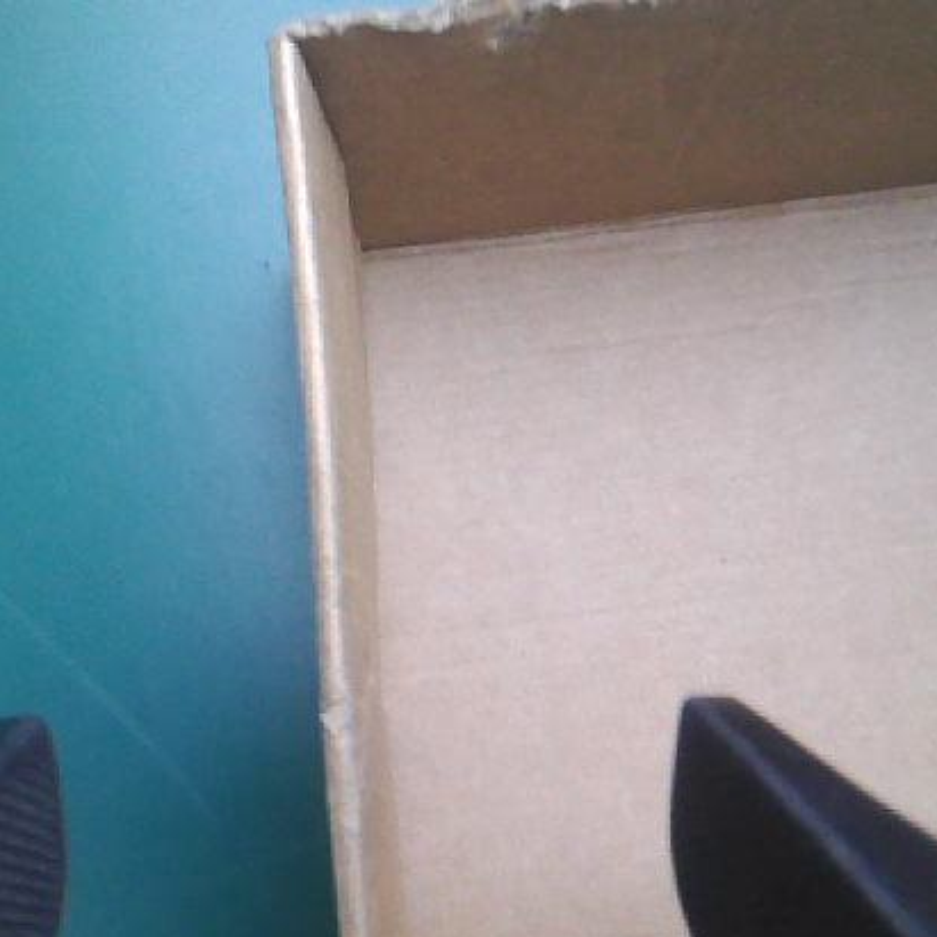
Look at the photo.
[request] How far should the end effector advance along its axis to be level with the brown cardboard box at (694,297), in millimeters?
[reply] Approximately 174 mm
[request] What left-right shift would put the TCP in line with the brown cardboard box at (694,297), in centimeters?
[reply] 8.3 cm to the right
